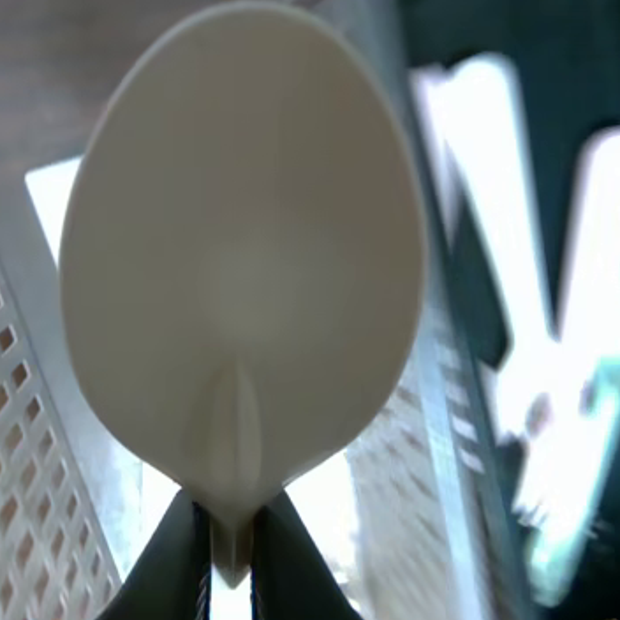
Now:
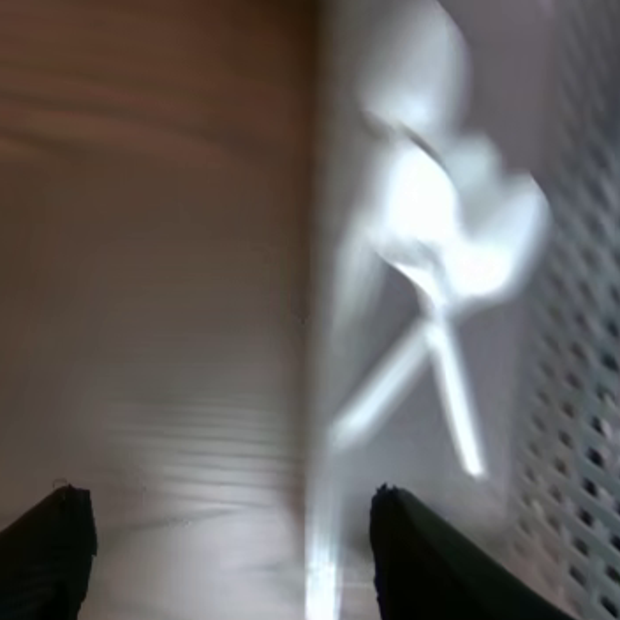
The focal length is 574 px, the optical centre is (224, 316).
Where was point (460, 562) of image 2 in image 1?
on the gripper
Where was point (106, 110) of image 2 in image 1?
out of view
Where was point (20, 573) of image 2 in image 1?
on the gripper
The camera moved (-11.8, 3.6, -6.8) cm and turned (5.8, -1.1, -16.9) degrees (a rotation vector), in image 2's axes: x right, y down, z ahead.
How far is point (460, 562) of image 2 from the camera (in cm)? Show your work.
Same point in image 1: it moves with the camera, so can't triangulate
Depth by eye ≈ 6.6 cm
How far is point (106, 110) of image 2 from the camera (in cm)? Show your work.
Same point in image 1: out of view, so can't triangulate
Depth by eye ≈ 26.6 cm
